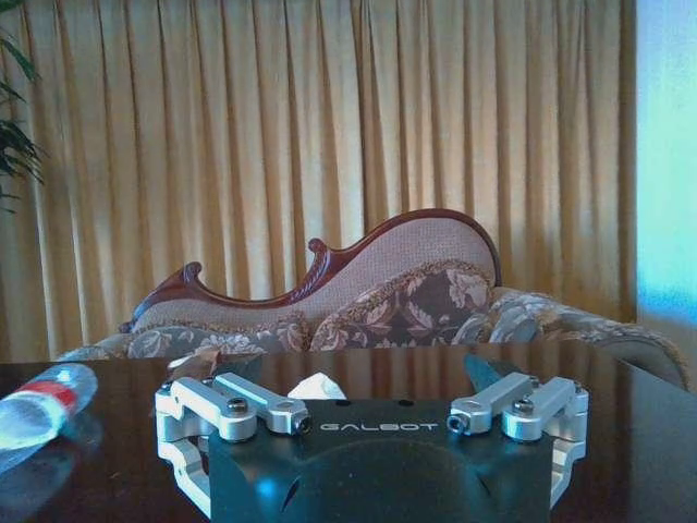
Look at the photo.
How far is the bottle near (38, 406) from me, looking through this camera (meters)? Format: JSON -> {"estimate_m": 0.423}
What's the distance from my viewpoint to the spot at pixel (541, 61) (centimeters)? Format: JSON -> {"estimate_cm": 240.3}
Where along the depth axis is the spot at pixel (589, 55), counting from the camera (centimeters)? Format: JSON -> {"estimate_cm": 240.8}
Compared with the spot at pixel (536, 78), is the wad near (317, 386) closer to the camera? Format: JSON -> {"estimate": true}
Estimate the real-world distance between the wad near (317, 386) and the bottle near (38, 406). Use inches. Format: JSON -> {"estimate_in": 11.0}
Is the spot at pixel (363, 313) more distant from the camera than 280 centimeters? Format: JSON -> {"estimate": false}
